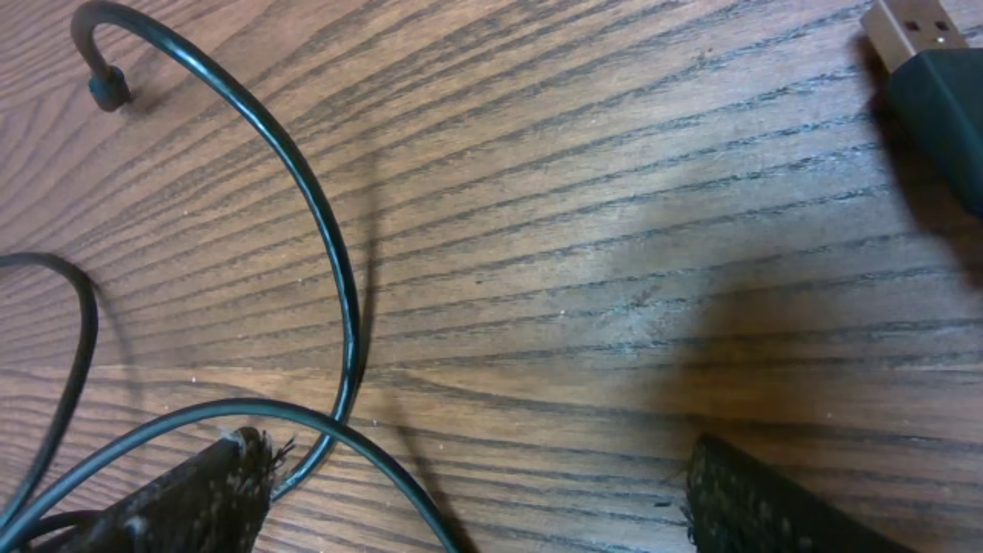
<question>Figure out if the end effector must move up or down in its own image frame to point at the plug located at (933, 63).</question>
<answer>Up</answer>
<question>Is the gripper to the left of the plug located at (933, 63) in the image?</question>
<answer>Yep</answer>
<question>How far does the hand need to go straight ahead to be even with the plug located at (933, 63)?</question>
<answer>0.011 m</answer>
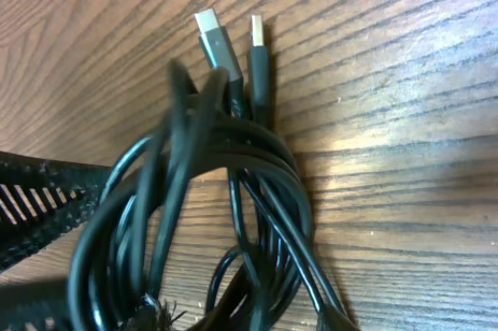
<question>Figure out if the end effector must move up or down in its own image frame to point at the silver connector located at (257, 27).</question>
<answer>Up</answer>
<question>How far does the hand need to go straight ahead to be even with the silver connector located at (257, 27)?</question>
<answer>0.098 m</answer>
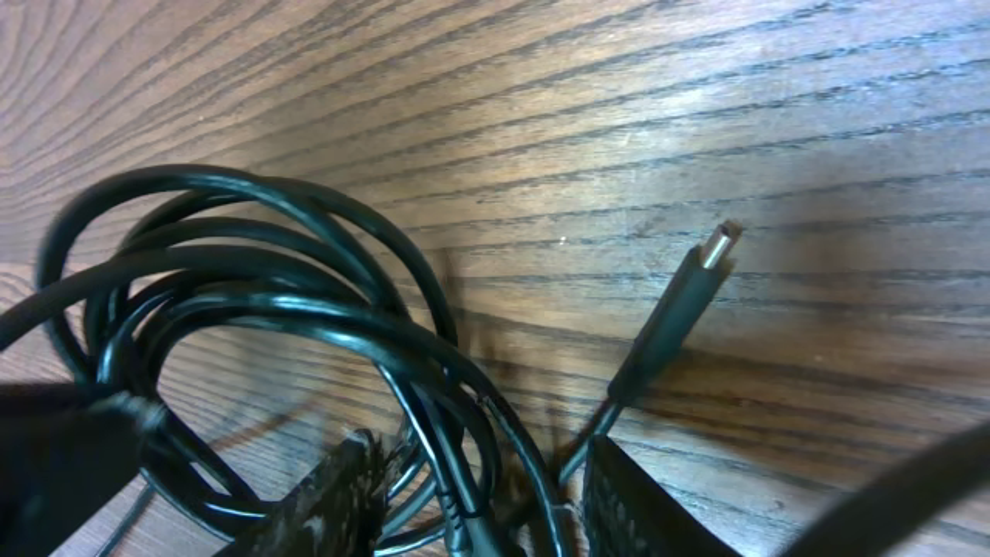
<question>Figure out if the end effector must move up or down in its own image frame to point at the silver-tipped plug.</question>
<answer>Up</answer>
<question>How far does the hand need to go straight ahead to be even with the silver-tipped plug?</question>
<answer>0.019 m</answer>
